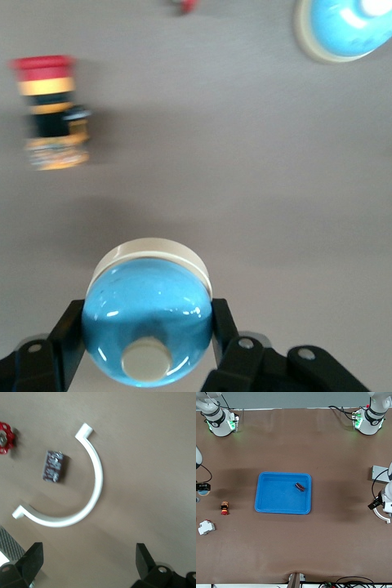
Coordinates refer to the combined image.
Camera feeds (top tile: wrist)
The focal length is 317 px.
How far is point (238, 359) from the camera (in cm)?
10.3
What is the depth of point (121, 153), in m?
0.254
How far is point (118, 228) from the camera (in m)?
0.275
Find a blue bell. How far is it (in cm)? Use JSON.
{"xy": [146, 318], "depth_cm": 12.2}
